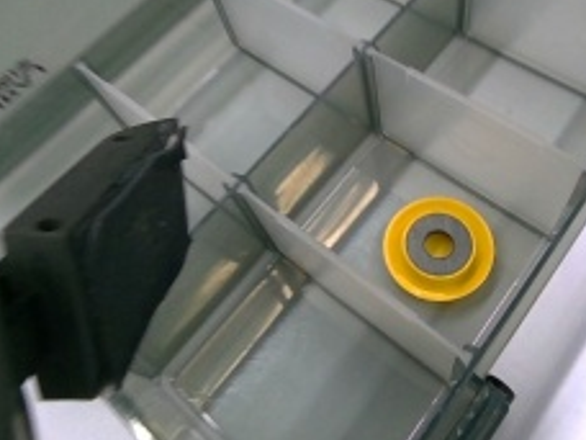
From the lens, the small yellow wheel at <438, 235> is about 15 centimeters away.
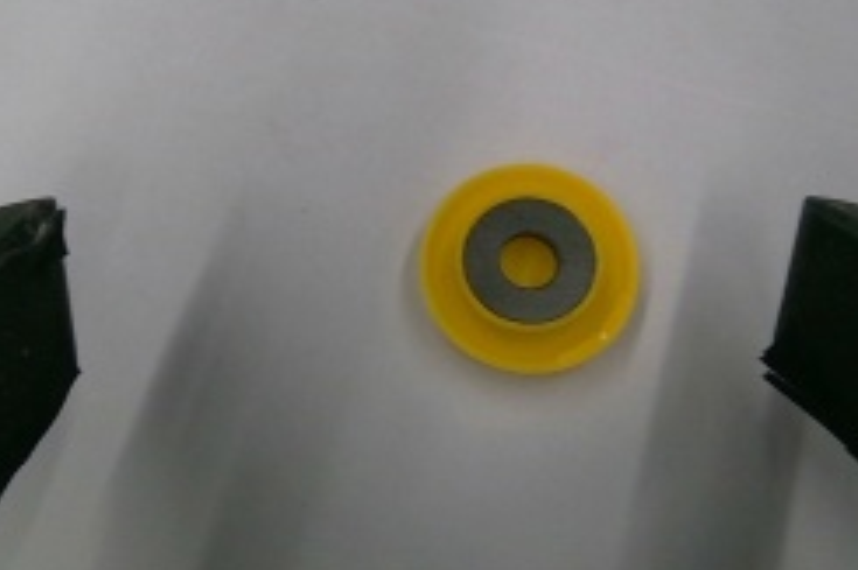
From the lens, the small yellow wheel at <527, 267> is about 11 centimeters away.
